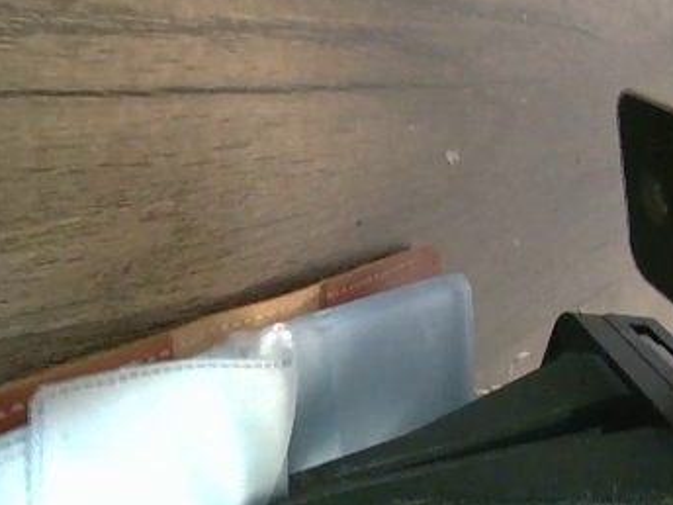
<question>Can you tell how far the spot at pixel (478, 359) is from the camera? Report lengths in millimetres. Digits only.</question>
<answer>251</answer>
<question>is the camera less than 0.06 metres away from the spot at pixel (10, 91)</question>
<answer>no</answer>
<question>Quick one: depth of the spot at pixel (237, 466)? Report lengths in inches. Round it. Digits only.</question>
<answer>5</answer>
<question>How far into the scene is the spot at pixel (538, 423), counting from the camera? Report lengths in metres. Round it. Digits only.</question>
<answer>0.15</answer>
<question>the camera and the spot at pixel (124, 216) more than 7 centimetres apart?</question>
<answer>yes</answer>
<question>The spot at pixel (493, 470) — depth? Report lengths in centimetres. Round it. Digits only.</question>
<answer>14</answer>
